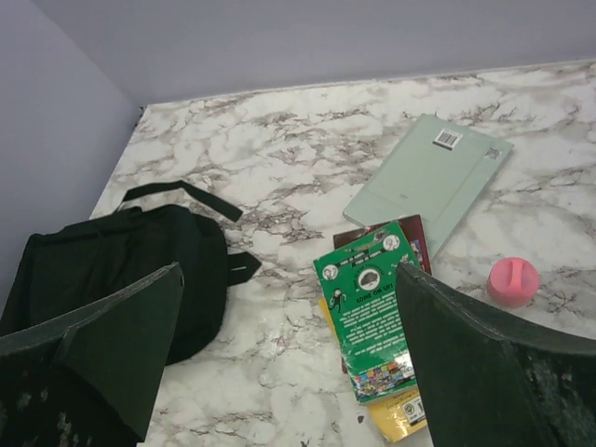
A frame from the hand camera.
Looking through the camera, the bag near (121, 270) is about 25 inches away.
Between the yellow book near (400, 414) and the point at (364, 182), the object deeper in the scene is the point at (364, 182).
The green book near (372, 317) has a depth from the camera of 18 inches.
Of the point at (252, 63) and the pink-capped bottle near (513, 280), the one in front from the camera's view is the pink-capped bottle near (513, 280).
Relative to the point at (405, 323), the point at (454, 67) is further back by 20 inches.
The camera's distance to the point at (13, 157) comes out to 28 inches.
By my estimate, the point at (203, 310) is 22 inches from the camera.
